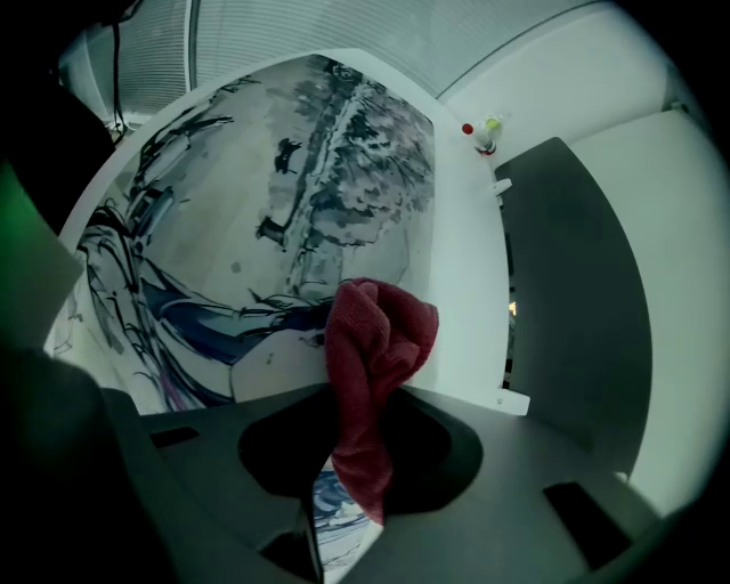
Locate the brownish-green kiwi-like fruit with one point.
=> No brownish-green kiwi-like fruit in this image
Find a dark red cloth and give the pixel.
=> (379, 331)
